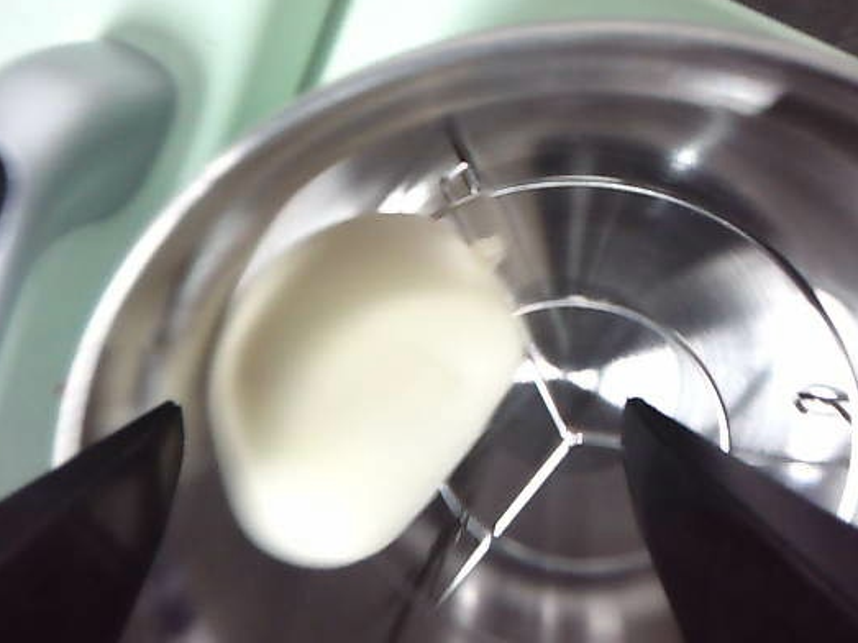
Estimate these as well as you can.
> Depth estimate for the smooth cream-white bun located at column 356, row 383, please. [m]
Roughly 0.124m
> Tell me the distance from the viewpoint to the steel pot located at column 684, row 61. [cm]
Roughly 11.8cm
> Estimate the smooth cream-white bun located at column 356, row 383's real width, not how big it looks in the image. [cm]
Roughly 6.7cm
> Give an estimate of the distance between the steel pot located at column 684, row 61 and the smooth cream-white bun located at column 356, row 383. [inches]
Roughly 2.9in
